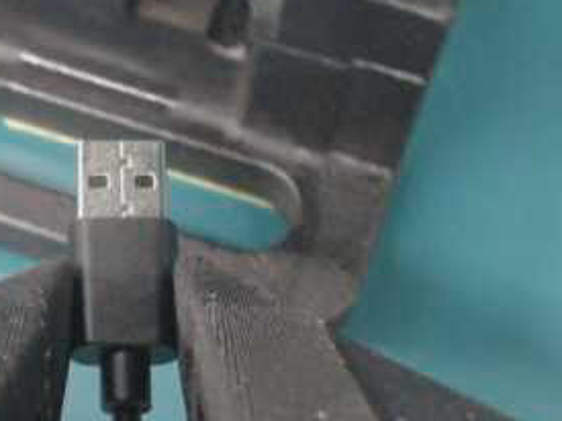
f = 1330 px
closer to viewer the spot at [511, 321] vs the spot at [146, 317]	the spot at [146, 317]
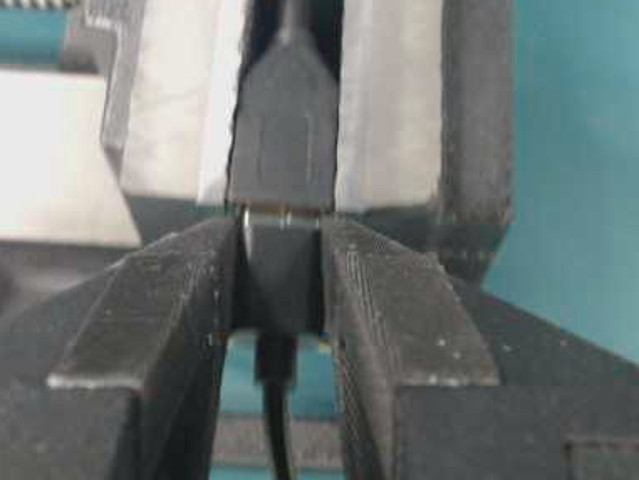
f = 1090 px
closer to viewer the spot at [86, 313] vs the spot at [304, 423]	the spot at [86, 313]
